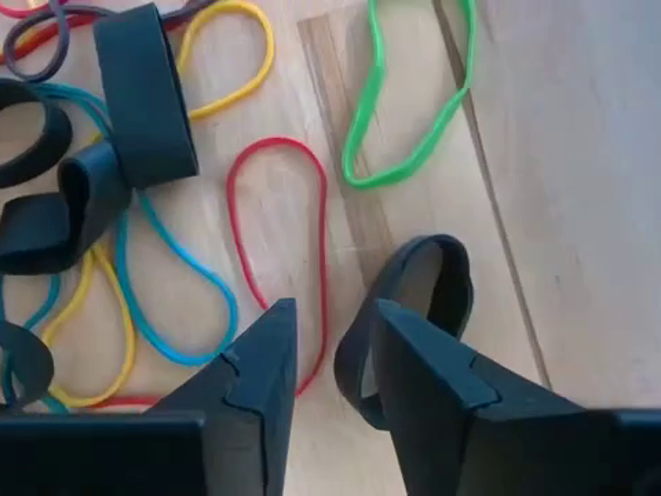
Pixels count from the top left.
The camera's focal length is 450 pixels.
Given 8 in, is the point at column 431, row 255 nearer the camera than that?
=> yes
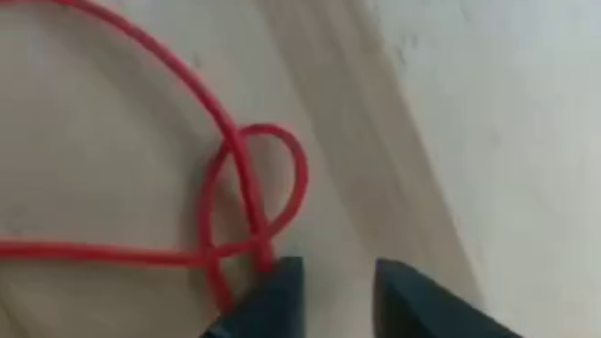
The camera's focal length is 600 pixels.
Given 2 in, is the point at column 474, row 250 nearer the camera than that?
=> no
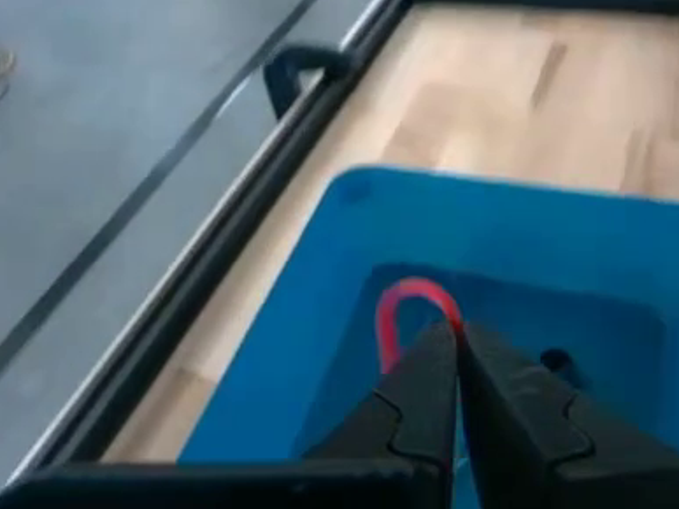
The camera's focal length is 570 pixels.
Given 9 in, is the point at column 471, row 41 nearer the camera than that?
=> no
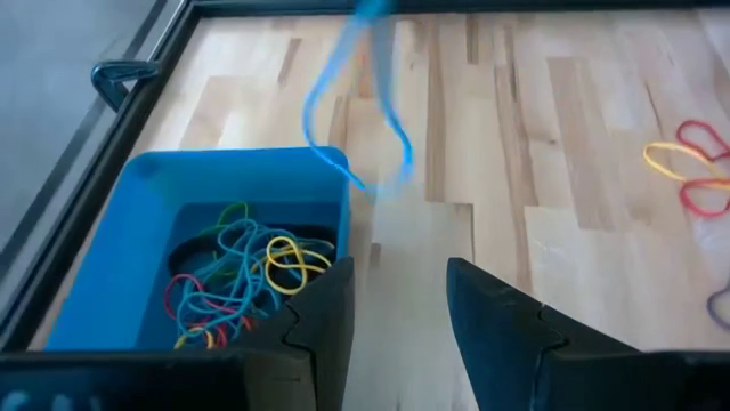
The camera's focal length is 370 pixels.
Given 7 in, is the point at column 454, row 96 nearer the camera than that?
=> no
